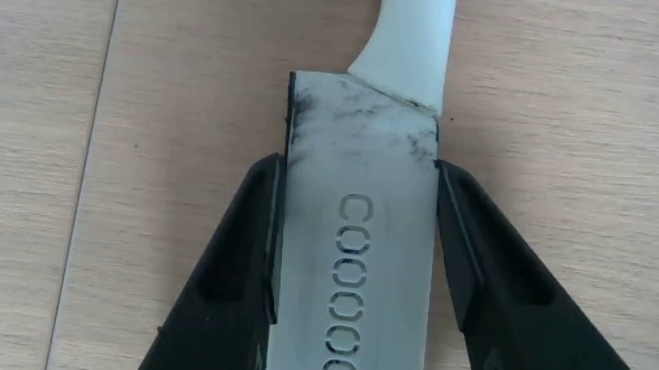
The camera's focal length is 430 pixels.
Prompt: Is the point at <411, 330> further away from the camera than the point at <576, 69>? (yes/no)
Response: No

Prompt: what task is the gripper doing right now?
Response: It seems to be picking up or putting down a knife-like object.

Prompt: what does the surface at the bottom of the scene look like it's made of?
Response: Light wood or wood laminate

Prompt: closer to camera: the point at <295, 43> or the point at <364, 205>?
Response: The point at <364, 205>

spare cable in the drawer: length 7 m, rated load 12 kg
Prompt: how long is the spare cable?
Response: 7 m

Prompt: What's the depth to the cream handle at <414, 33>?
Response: 13.0cm

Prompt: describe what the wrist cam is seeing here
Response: Two black gripper fingers are on either side of a flat, pale knife-shaped object with a white handle pointing away from the camera. Its wide part has dark smudges near the handle and a column of round stencil-like marks. Underneath is a light wood-grain surface with a thin dark seam on the left.

